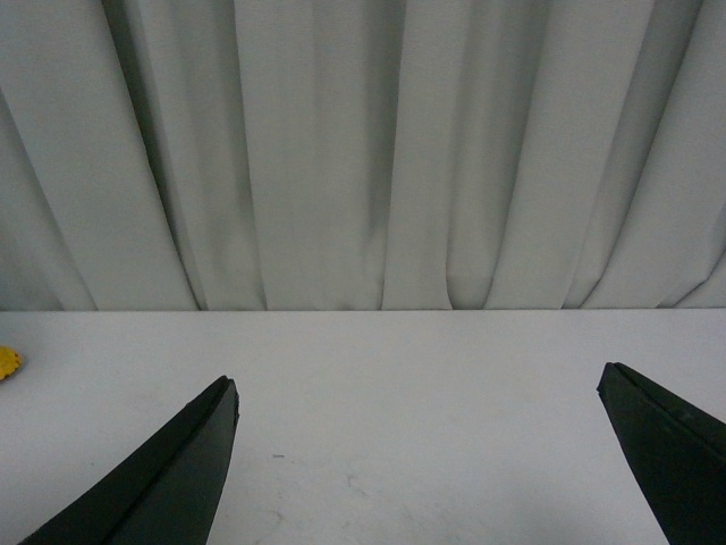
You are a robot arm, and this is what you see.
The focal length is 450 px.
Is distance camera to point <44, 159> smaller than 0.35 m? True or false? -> False.
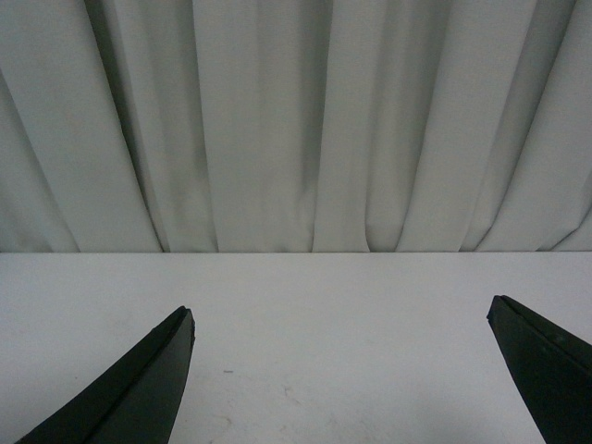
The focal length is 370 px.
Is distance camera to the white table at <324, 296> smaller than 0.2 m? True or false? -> False.
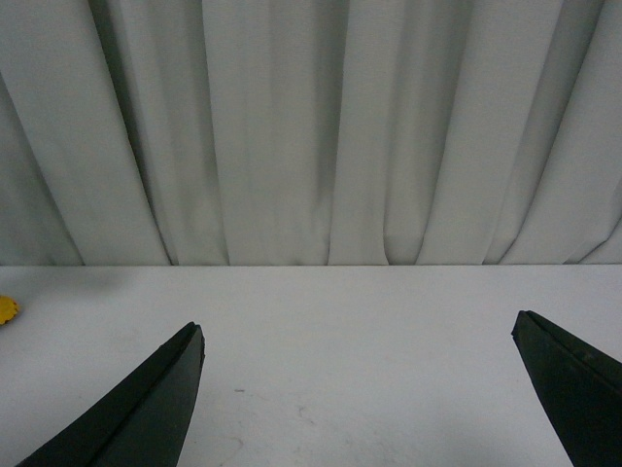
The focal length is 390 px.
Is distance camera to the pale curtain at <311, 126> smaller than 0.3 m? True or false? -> False.
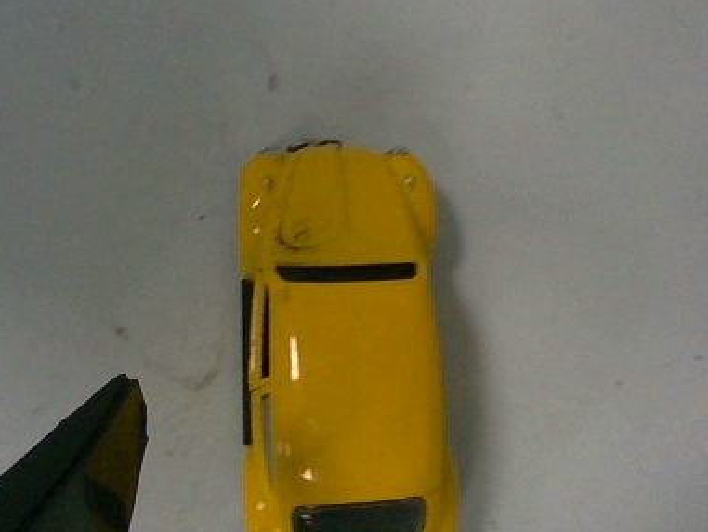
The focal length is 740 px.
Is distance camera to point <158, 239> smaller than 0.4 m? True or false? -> True.
